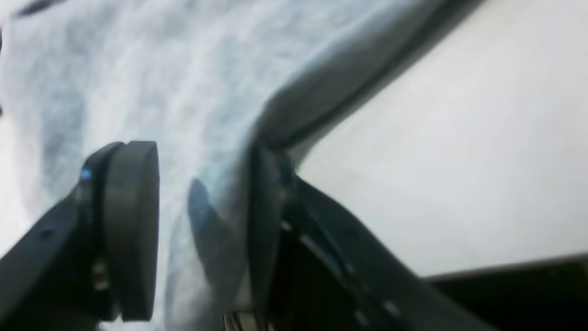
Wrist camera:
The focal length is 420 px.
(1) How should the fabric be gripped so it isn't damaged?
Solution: Pinch a fold gently, without yanking.
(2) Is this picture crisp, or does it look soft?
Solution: Soft and somewhat blurry.
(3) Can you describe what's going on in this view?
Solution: Dark gripper fingers reach in from the bottom of the view, close to a folded, mottled blue-grey fabric. The fabric lies across a pale, smooth surface, with a dark area beyond its edge at the lower right.
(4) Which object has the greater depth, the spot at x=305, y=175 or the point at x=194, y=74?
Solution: the point at x=194, y=74
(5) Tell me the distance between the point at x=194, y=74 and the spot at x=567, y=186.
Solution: 11.8 cm
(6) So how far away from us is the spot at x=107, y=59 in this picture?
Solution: 17.5 cm
